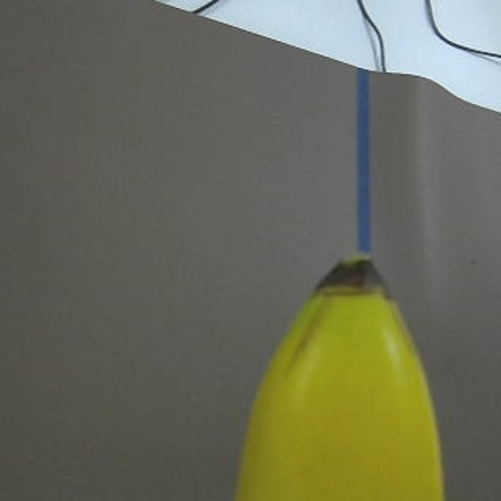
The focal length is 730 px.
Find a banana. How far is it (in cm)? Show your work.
Location: (339, 493)
Opposite edges: (249, 424), (435, 424)
Span in pixels = 435 - 249 = 186 px
Actual span ~ 3.5 cm
Depth = focal length * actual span / span in pixels = 730 * 3.5 / 186 = 13.7 cm
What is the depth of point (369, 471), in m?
0.13
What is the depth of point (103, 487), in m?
0.39
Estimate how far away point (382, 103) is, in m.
0.58
